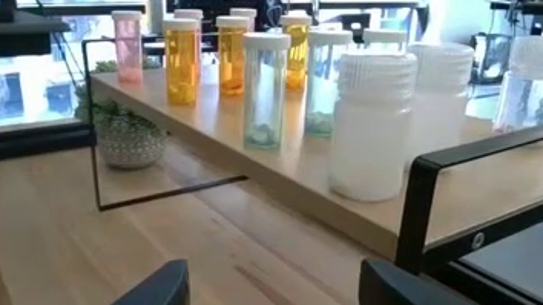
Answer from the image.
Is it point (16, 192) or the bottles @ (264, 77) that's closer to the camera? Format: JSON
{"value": "bottles @ (264, 77)"}

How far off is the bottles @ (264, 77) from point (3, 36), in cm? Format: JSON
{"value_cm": 89.2}

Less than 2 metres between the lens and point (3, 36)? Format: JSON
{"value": true}

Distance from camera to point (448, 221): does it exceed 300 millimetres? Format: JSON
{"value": false}

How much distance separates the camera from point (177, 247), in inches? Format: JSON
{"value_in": 18.3}

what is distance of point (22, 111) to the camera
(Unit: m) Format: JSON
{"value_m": 0.834}

